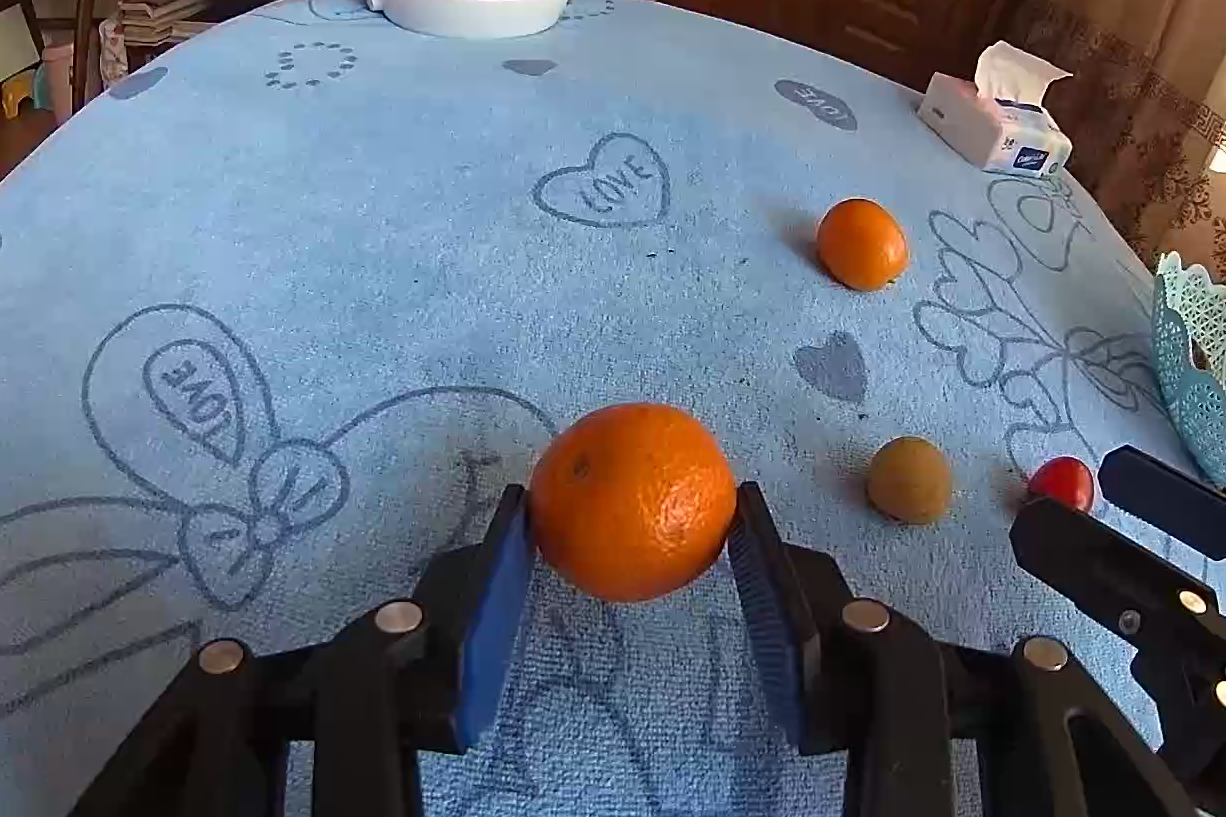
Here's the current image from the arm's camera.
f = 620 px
true width of the orange at <629, 496>: 3.7 centimetres.
the tissue pack z distance from camera: 39.8 centimetres.
the orange at <629, 496> distance from lens: 10.0 centimetres.
